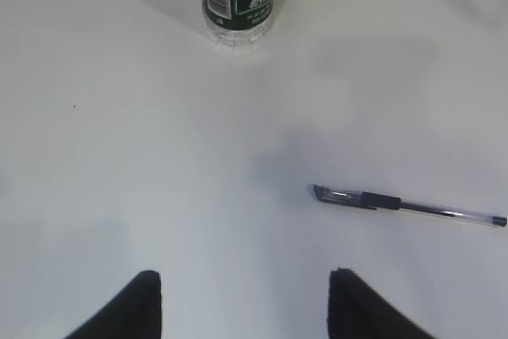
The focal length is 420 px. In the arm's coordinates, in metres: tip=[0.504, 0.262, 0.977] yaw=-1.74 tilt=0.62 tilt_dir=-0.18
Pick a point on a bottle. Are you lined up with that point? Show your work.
Bottle: pixel (238, 23)
Where the gripper would land, going straight down: (239, 298)
Gap right in the image ≈ -0.002 m
Gap up in the image ≈ 0.215 m
Image right, in the arm's axes = (cos(yaw), sin(yaw)) = (cos(-1.74), sin(-1.74)) = (-0.168, -0.986)
Image up, in the arm's axes = (-sin(yaw), cos(yaw)) = (0.986, -0.168)
Move = gap right * image right + gap up * image up = -0.002 * (-0.168, -0.986) + 0.215 * (0.986, -0.168) = (0.212, -0.034) m
Goal = tip + move = (0.504, 0.262) + (0.212, -0.034) = (0.716, 0.228) m
Length of the move = sqrt(0.212^2 + (-0.034)^2) = 0.215 m
Lined up (within 0.02 m)? 0.215 >= 0.02, so no
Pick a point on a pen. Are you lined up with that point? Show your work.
Pen: pixel (347, 198)
Where the gripper would land, going straight down: (239, 298)
Gap right in the image ≈ 0.085 m
Gap up in the image ≈ 0.077 m
Image right, in the arm's axes = (cos(yaw), sin(yaw)) = (cos(-1.74), sin(-1.74)) = (-0.168, -0.986)
Image up, in the arm's axes = (-sin(yaw), cos(yaw)) = (0.986, -0.168)
Move = gap right * image right + gap up * image up = 0.085 * (-0.168, -0.986) + 0.077 * (0.986, -0.168) = (0.062, -0.097) m
Goal = tip + move = (0.504, 0.262) + (0.062, -0.097) = (0.566, 0.165) m
Length of the move = sqrt(0.062^2 + (-0.097)^2) = 0.115 m
Lined up (within 0.02 m)? 0.115 >= 0.02, so no
